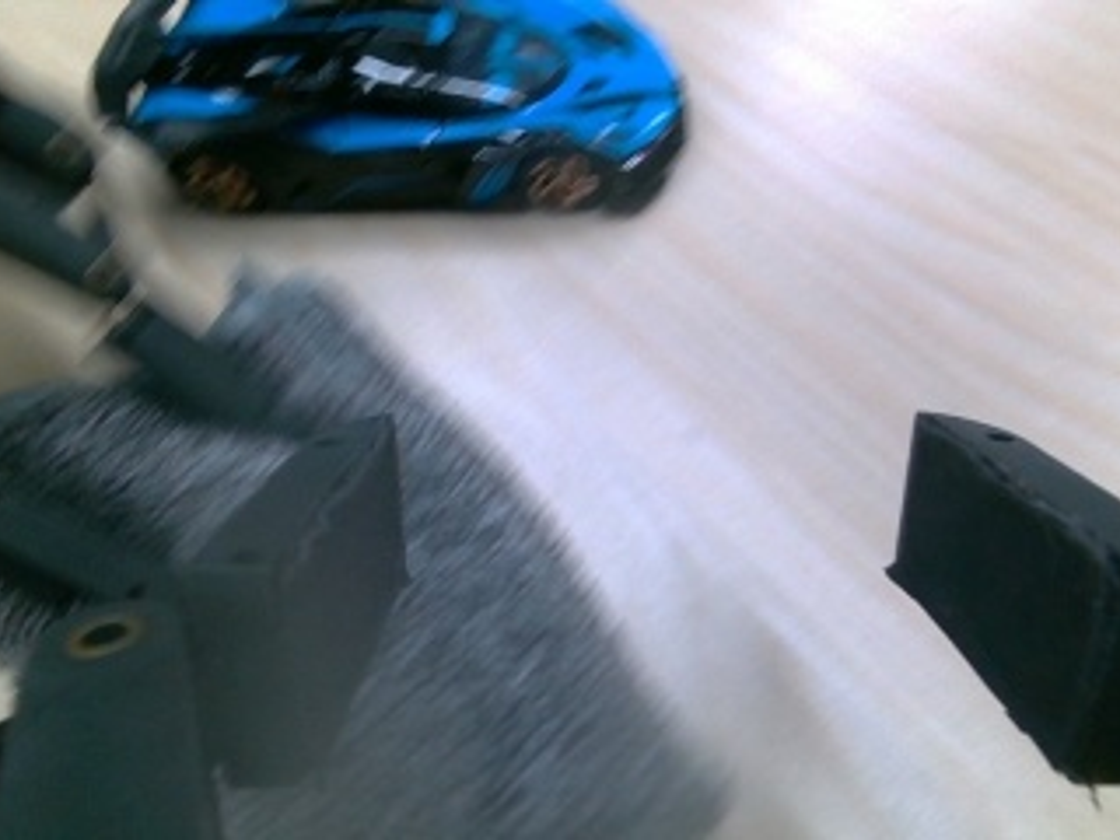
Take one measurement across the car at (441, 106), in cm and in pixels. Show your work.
Actual size ≈ 14.7 cm
Endpoints: (99, 106), (684, 106)
Apparent size = 684 - 99 = 585 px
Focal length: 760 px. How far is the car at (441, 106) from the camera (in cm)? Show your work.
Depth = focal length * actual size / apparent size = 760 * 14.7 / 585 = 19.1 cm
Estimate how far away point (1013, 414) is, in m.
0.17
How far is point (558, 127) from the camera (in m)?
0.19
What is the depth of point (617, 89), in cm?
19.8
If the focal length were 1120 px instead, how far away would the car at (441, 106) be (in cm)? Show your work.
Depth = focal length * actual size / apparent size = 1120 * 14.7 / 585 = 28.1 cm
